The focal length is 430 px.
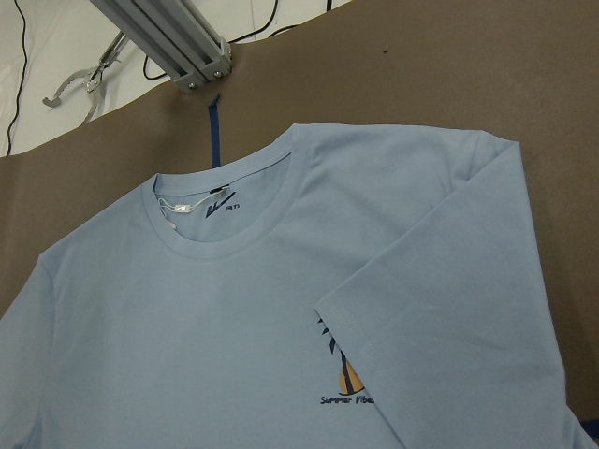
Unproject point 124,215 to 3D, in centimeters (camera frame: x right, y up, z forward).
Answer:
(-18.9, 0.8, 46.3)

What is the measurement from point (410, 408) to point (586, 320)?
0.12 m

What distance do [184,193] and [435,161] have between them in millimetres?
245

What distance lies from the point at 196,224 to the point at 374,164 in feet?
0.59

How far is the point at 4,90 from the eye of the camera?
0.88 metres

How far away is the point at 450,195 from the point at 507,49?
137mm

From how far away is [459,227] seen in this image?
0.31m

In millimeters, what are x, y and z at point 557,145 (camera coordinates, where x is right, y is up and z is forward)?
(184, 56, 310)

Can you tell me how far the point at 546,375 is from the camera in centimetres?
26.5

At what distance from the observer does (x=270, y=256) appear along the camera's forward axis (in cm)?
37.3

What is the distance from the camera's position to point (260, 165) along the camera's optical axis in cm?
41.1

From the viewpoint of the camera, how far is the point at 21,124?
814mm

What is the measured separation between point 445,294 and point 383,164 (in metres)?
0.12

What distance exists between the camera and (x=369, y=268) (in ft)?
1.09

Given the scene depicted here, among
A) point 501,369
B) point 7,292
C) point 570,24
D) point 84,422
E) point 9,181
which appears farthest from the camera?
point 9,181

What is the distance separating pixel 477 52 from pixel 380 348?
0.25 meters

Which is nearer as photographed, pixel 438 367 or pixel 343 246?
pixel 438 367

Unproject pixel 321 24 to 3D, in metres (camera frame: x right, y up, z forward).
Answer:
(0.021, 0.202, 0.441)

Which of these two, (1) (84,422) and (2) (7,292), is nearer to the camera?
(1) (84,422)

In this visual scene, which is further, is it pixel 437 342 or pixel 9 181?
pixel 9 181

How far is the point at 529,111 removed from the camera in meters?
0.33

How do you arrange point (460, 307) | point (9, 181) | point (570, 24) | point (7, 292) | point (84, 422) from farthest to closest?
point (9, 181), point (7, 292), point (84, 422), point (570, 24), point (460, 307)

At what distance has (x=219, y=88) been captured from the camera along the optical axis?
0.47 meters
